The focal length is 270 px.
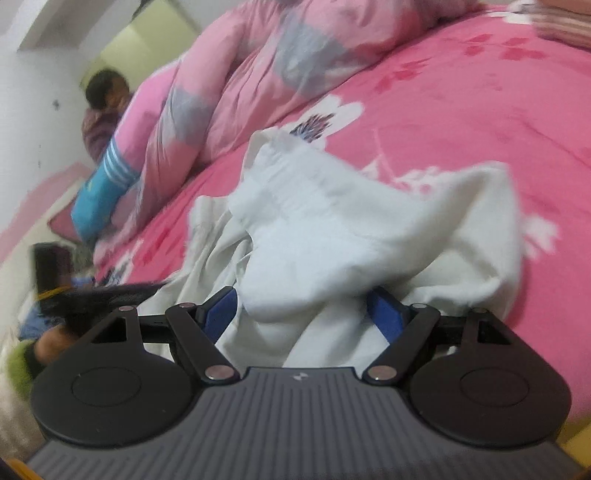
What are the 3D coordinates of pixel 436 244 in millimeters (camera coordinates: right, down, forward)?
(59, 7, 108)

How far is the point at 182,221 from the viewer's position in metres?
0.54

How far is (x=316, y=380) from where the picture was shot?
55 millimetres

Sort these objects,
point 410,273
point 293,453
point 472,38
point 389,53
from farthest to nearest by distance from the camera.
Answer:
point 389,53 → point 472,38 → point 410,273 → point 293,453

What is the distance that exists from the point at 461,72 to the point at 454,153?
185mm

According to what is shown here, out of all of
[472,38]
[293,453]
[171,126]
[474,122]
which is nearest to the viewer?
[293,453]

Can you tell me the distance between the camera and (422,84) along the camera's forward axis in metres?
0.30

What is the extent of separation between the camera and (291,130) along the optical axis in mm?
482

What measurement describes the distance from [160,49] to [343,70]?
6.468ft

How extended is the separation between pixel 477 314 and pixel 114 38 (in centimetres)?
259.6

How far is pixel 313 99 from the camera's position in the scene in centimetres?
52.3

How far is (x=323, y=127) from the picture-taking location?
0.40 meters

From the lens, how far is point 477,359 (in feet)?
0.17

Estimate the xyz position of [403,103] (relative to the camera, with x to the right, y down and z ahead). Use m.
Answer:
(0.127, -0.152, 0.297)

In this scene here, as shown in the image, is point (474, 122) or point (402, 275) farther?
point (474, 122)

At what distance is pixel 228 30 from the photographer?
25.07 inches

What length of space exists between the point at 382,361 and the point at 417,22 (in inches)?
25.13

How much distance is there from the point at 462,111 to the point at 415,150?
0.234 feet

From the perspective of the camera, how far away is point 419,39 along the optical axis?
0.44 metres

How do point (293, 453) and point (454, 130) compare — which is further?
point (454, 130)

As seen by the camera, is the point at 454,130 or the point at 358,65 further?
the point at 358,65

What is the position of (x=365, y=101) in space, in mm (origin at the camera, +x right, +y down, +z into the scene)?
(99, -188, 375)

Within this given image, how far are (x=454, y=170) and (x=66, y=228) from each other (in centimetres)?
152.5
